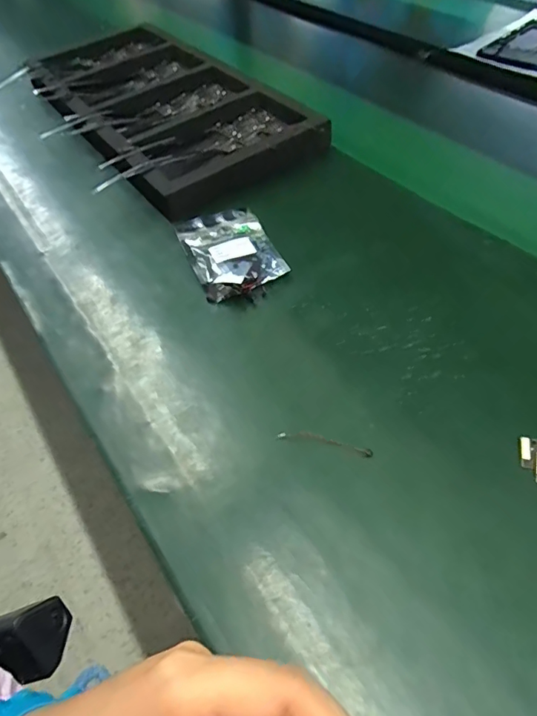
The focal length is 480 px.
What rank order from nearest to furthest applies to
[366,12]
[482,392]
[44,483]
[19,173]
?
[482,392] → [19,173] → [44,483] → [366,12]

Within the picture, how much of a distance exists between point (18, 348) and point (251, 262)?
1.15 metres

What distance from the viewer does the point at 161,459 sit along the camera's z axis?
32.7 centimetres

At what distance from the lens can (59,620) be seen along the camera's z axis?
246 mm

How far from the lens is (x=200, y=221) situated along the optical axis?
1.630 feet

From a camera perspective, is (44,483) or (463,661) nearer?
(463,661)

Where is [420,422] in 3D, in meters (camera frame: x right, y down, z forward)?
(0.108, 0.045, 0.339)

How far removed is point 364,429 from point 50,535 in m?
0.96

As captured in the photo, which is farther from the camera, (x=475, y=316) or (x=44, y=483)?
(x=44, y=483)

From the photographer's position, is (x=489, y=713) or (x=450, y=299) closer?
(x=489, y=713)

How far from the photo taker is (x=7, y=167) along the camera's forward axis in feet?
2.02

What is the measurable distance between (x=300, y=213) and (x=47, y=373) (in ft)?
3.48

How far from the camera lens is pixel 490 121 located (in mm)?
1526

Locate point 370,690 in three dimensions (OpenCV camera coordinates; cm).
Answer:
(5.1, 16.6, 23.9)

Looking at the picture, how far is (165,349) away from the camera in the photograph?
39.4 centimetres

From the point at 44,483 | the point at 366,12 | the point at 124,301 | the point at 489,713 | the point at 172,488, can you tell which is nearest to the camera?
the point at 489,713

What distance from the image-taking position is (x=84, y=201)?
536 millimetres

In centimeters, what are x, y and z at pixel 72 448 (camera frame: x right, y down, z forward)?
(-48.6, 22.3, 118.2)

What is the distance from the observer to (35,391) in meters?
1.30

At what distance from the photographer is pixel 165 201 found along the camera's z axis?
1.634 feet

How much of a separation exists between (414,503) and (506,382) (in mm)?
120

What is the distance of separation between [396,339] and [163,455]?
0.666 ft

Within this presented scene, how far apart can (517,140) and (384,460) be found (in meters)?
1.58
